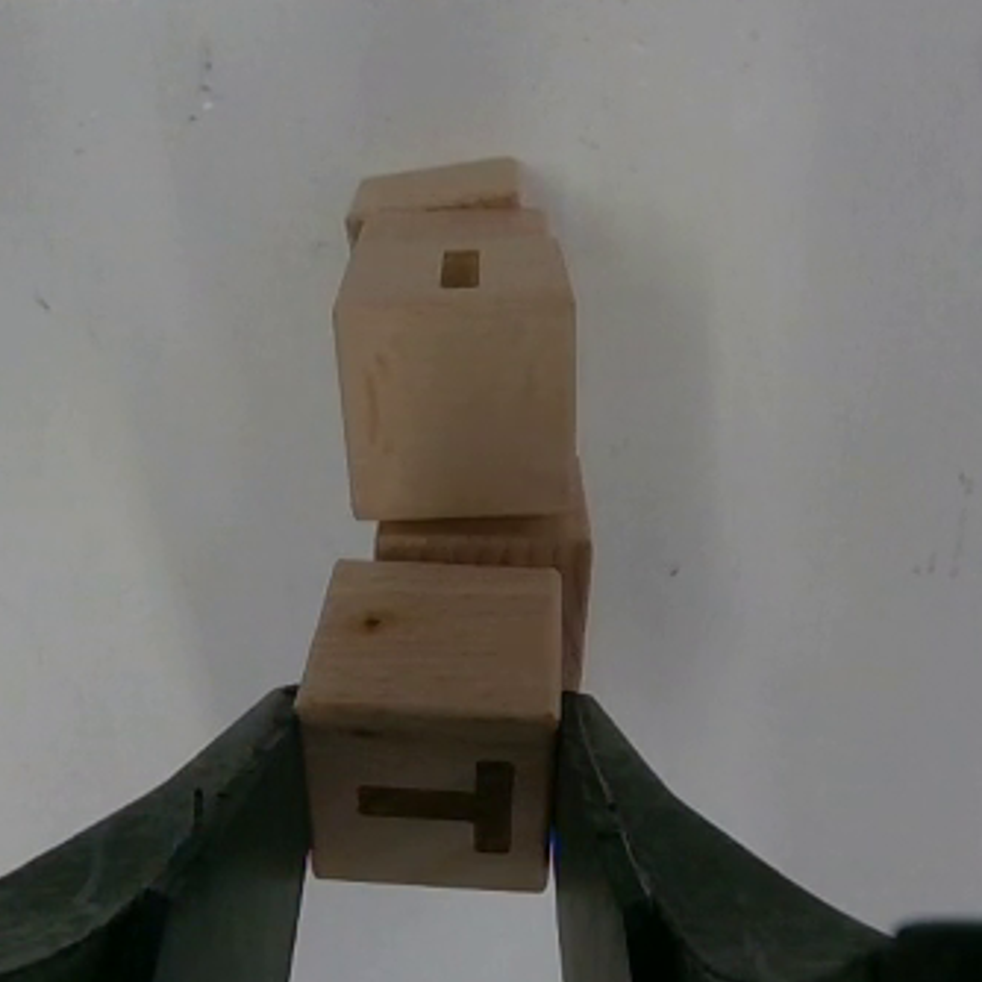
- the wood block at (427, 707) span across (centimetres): 2.9
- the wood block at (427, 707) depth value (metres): 0.131
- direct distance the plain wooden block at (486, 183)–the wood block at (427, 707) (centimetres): 11.0
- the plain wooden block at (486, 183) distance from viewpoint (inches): 8.0
